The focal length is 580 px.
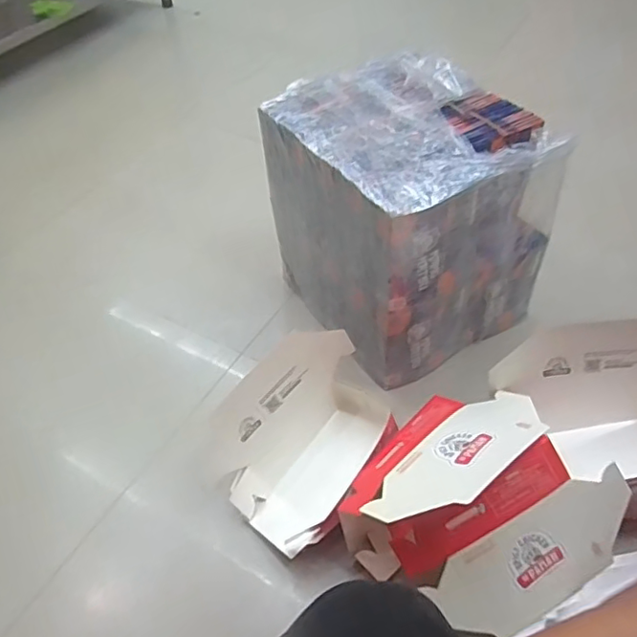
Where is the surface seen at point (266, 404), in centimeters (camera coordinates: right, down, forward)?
(-7.4, 12.2, 82.4)

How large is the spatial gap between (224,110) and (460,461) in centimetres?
175.1

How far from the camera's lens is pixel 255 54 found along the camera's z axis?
2212 mm

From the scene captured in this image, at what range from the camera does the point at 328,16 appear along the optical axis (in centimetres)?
225.7

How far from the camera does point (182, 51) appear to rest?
2198 millimetres

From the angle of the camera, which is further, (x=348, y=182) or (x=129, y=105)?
(x=129, y=105)

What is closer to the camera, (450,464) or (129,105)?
(450,464)

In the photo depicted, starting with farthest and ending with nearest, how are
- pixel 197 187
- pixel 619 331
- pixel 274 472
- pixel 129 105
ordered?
pixel 129 105
pixel 197 187
pixel 274 472
pixel 619 331

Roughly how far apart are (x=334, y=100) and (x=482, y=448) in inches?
22.64

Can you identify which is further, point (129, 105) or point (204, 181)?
point (129, 105)

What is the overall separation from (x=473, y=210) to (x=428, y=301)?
0.480ft

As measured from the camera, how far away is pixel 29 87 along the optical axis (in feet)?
6.464

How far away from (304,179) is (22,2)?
5.788ft

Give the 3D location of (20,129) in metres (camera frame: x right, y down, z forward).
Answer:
(-0.959, -0.608, 1.866)

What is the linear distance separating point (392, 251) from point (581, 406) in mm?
362

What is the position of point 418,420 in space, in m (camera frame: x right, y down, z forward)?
(0.139, 0.142, 0.808)

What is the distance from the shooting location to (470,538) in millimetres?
695

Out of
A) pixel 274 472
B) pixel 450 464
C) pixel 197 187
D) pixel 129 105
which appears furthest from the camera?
pixel 129 105

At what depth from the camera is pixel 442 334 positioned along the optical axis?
0.938 m

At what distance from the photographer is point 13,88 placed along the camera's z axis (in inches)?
77.12

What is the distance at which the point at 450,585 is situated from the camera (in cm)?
69.8

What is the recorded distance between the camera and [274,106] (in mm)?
929

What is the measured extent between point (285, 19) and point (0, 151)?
1.172m
